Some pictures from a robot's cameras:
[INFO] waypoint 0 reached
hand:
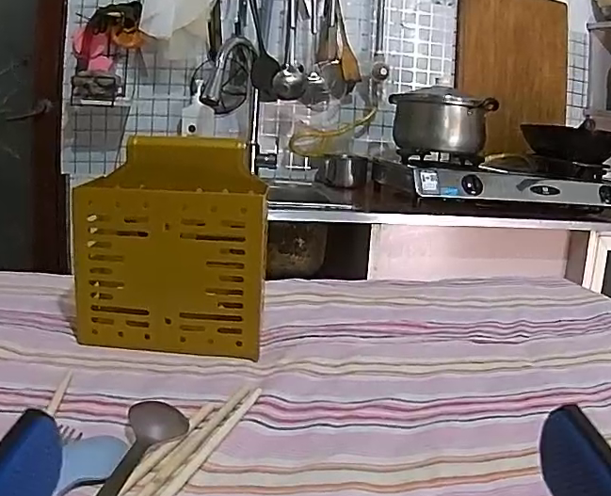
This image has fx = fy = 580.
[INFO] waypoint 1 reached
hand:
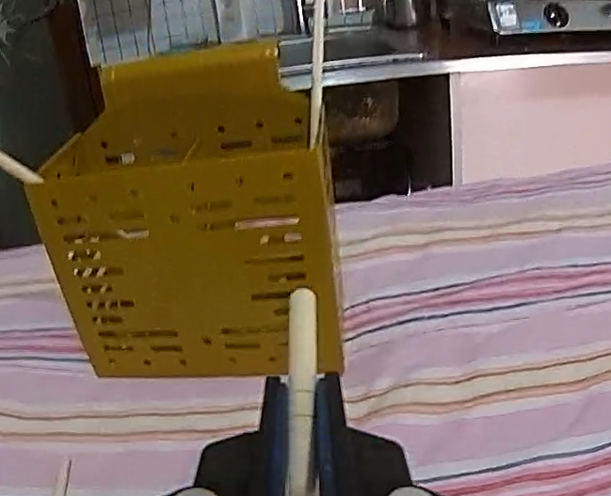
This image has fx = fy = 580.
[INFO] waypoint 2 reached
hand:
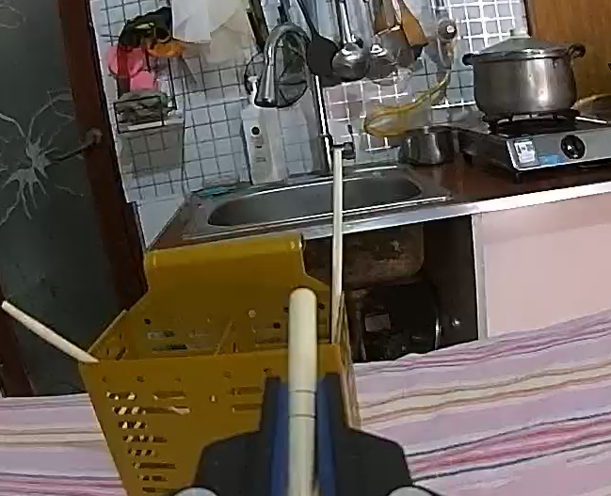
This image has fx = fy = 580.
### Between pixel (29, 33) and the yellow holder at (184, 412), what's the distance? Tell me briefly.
Approximately 155 centimetres.

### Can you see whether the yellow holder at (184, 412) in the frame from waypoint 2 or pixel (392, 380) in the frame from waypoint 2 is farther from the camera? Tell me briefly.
Pixel (392, 380) in the frame from waypoint 2 is further.

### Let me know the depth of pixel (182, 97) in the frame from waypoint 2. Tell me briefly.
Pixel (182, 97) in the frame from waypoint 2 sits about 153 centimetres away.

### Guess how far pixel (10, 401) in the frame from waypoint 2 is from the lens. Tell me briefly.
Approximately 53 centimetres.

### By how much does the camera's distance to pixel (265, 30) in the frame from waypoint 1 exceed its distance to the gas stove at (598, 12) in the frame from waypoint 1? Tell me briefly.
Depth difference is 37 centimetres.

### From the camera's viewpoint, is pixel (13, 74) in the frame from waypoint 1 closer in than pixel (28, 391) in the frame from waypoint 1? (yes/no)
No.

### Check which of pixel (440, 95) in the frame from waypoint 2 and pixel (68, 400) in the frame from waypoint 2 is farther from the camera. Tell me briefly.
I'd go with pixel (440, 95) in the frame from waypoint 2.

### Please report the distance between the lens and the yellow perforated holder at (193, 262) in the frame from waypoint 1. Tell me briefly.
28 centimetres from the camera.

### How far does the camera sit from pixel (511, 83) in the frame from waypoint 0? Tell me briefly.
The camera is 179 centimetres from pixel (511, 83) in the frame from waypoint 0.

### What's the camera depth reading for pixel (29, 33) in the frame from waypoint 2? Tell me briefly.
Its depth is about 148 centimetres.

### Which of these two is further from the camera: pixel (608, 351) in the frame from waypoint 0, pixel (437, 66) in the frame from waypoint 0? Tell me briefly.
Pixel (437, 66) in the frame from waypoint 0 is the more distant one.

